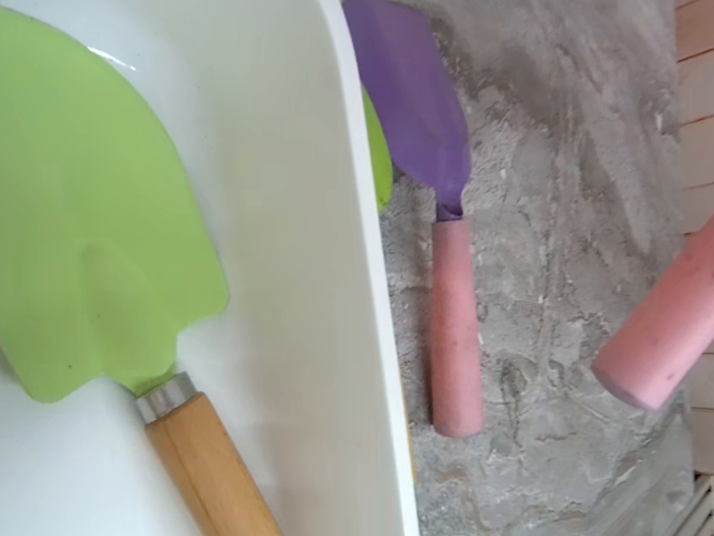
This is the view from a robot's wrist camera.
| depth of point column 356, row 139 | 142 millimetres |
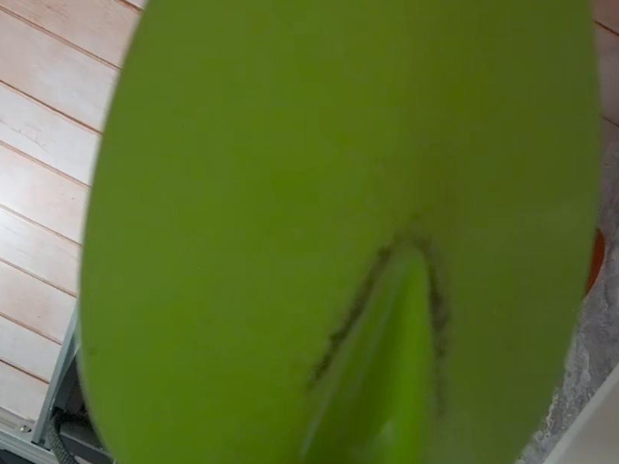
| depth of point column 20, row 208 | 617 millimetres |
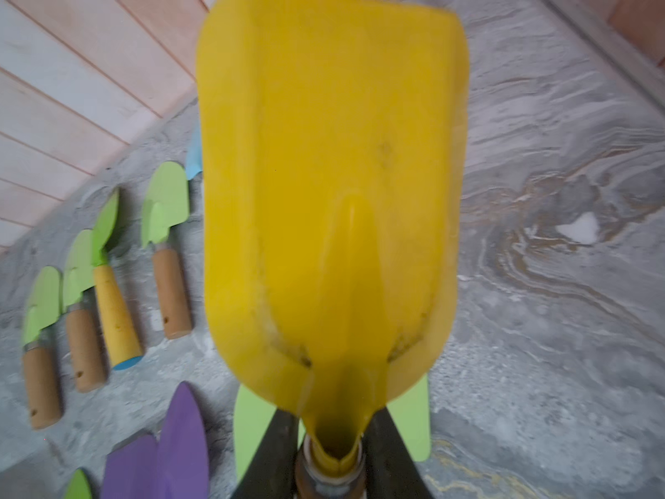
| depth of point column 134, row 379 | 287 millimetres |
